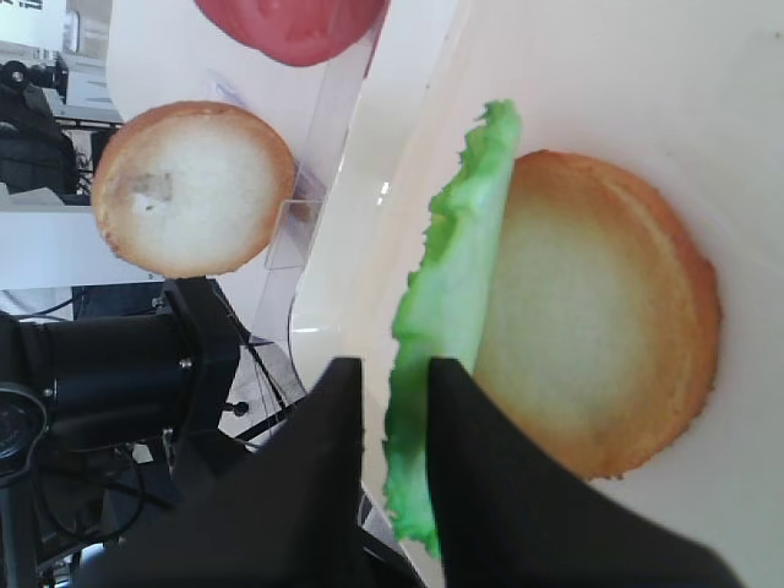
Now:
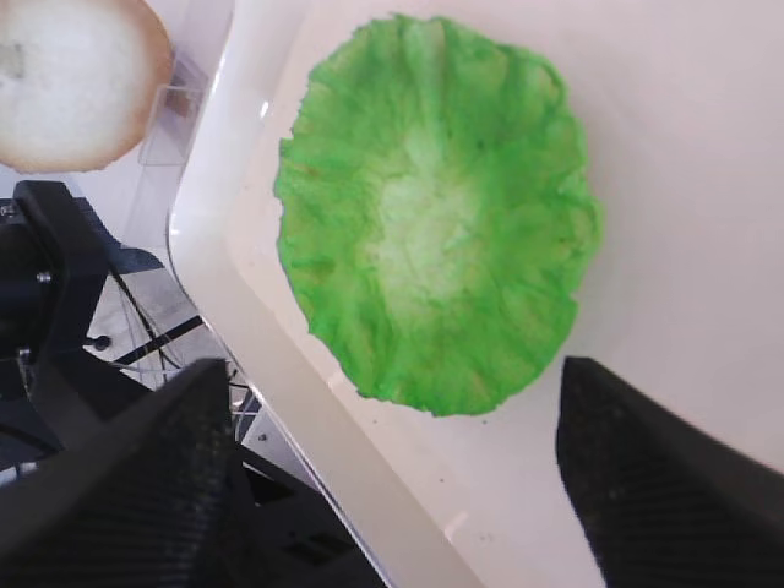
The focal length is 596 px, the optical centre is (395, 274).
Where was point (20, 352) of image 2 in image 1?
[164, 431]
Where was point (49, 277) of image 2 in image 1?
[190, 363]
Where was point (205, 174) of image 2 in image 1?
[322, 276]
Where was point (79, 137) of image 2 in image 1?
[215, 246]
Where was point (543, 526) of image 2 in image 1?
out of view
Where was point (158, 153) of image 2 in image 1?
[282, 257]
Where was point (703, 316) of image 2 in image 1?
out of view
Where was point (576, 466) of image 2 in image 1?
on the gripper
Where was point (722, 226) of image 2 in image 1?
out of view
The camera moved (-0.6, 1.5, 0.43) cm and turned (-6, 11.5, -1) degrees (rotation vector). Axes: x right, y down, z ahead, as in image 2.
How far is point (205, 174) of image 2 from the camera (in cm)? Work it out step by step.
In image 1: (322, 276)
Lens distortion: small
Without the rotation = (322, 276) rotated by (6, -11.5, 1) degrees = (195, 209)
Parallax in y = 209 - 174 = 35 px
Pixels from centre = 209 - 274 = -65 px
Depth = (focal length * move down - pixels from centre * move ahead) / parallax = (596 * 1.5 - (-65) * 0.43) / 35 = (894 - (-27.95)) / 35 = 921.95 / 35 = 26.3 cm
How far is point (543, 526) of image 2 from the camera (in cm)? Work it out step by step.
In image 1: out of view, so can't triangulate
Depth ~ 20.0 cm
